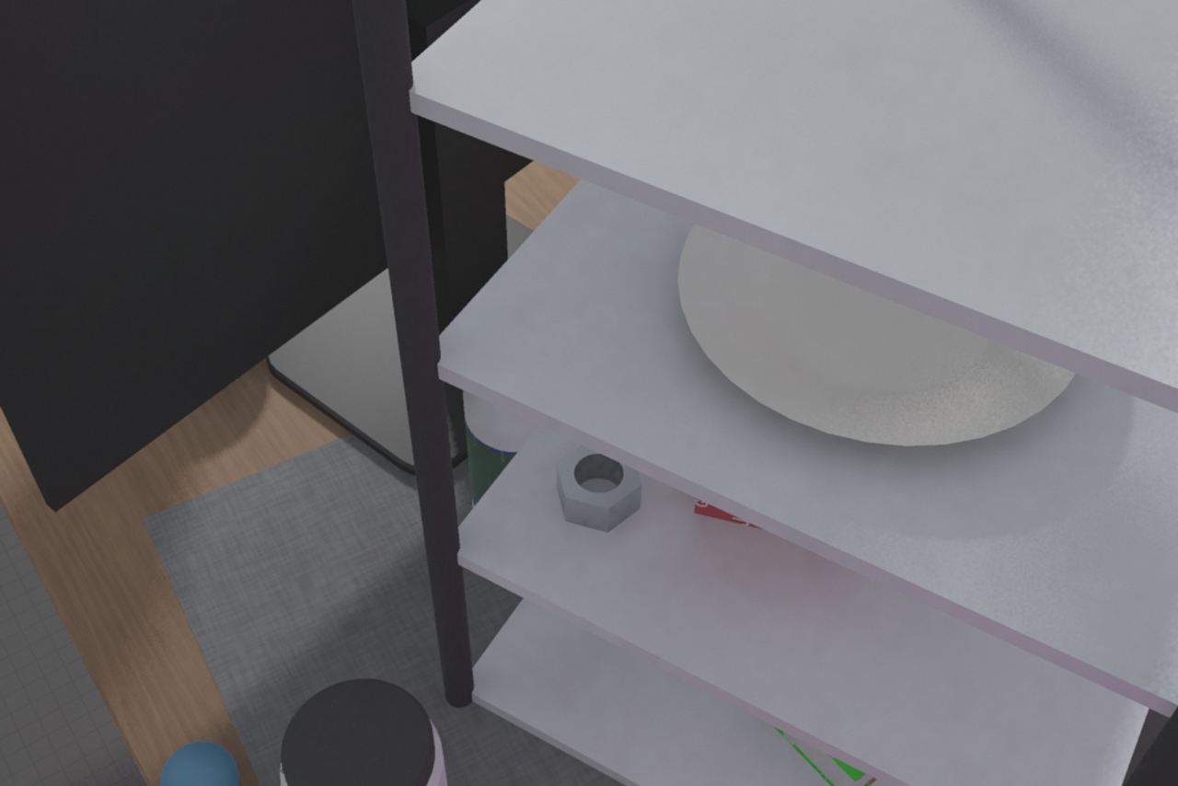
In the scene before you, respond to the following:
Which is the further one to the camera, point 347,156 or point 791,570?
point 347,156

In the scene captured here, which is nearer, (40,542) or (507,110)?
(507,110)

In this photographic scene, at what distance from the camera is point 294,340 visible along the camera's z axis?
3.153 ft

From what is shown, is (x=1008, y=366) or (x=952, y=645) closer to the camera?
(x=1008, y=366)

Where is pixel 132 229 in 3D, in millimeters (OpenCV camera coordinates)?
(-225, -80, 688)

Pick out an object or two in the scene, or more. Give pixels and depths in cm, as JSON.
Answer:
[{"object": "nut", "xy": [594, 503], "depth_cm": 67.8}]

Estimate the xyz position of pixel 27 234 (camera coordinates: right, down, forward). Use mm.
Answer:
(-257, -73, 639)

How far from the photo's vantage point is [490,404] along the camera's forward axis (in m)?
0.782

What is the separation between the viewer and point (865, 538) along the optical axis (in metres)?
0.523

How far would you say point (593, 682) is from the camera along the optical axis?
0.792 metres

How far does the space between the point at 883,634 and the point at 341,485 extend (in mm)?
383

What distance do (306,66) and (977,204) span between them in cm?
40.8

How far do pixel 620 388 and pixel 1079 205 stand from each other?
0.659ft

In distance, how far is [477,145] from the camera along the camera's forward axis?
2.740ft

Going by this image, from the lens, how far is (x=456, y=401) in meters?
0.927

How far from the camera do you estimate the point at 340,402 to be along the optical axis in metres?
0.925

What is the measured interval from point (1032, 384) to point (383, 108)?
0.276 m

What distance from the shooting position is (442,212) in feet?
2.762
